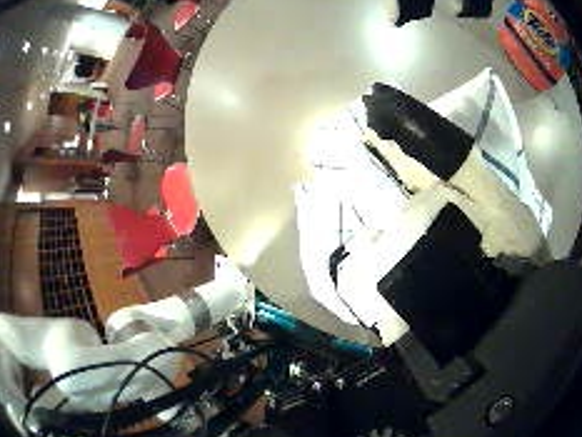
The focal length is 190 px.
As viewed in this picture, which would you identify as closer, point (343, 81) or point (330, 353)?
point (343, 81)

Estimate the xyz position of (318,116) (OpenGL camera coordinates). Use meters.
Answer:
(0.046, 0.160, -0.276)

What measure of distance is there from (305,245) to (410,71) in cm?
31.1

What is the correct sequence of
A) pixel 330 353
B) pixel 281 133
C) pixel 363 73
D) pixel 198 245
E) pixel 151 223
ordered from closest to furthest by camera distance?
1. pixel 363 73
2. pixel 281 133
3. pixel 330 353
4. pixel 151 223
5. pixel 198 245

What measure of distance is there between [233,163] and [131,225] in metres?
1.006

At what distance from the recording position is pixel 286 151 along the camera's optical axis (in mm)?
308

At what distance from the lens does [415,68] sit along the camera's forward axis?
0.198 meters

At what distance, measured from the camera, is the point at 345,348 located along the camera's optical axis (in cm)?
36.3

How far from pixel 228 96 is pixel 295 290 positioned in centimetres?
42.7

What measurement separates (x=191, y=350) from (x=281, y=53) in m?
0.484

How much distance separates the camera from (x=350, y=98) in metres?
0.249

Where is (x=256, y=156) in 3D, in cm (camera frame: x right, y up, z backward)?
(-6.4, 11.5, -33.7)

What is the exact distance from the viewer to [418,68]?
0.643 ft

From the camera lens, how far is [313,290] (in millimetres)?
281

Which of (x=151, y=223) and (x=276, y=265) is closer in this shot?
(x=276, y=265)

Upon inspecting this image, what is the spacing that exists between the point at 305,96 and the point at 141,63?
4.624ft

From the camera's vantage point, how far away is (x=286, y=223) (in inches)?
12.51

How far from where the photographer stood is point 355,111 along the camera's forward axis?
0.248 m

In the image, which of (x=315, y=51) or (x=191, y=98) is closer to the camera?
(x=315, y=51)

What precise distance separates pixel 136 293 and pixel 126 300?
8.57 inches

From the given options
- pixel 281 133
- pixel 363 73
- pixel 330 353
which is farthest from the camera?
pixel 330 353

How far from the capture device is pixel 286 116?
0.992 ft

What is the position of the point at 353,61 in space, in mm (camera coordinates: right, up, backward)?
(105, 245, -237)
